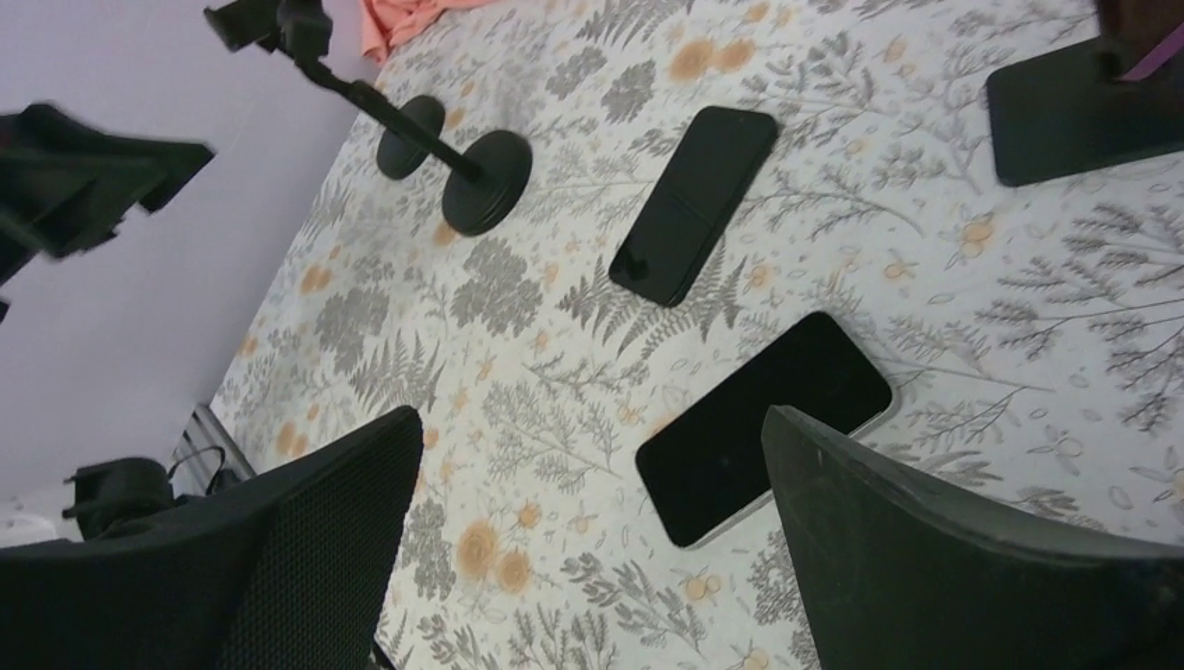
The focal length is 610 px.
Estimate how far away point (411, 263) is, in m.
0.638
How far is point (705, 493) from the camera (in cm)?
33.7
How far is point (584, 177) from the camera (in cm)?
51.2
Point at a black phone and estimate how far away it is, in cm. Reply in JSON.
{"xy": [729, 138], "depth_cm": 41.2}
